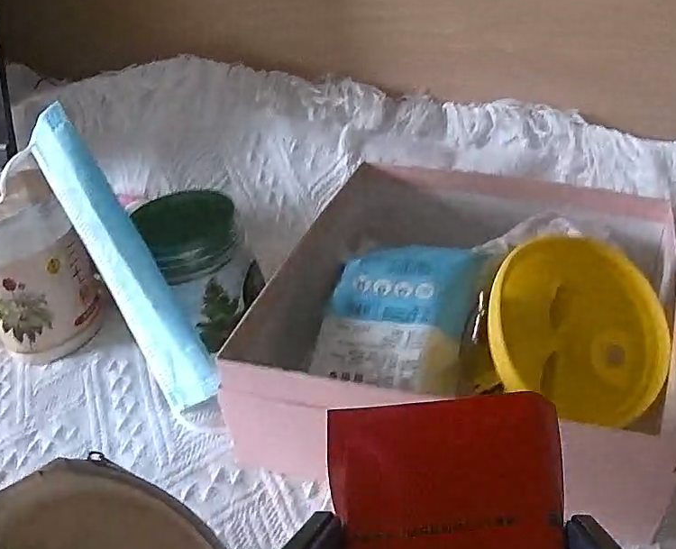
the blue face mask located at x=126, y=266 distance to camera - 12.3 inches
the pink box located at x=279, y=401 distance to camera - 10.5 inches
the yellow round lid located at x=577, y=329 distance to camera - 11.5 inches
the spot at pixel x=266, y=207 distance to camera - 18.9 inches
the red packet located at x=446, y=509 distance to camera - 4.4 inches
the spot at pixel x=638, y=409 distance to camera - 10.3 inches
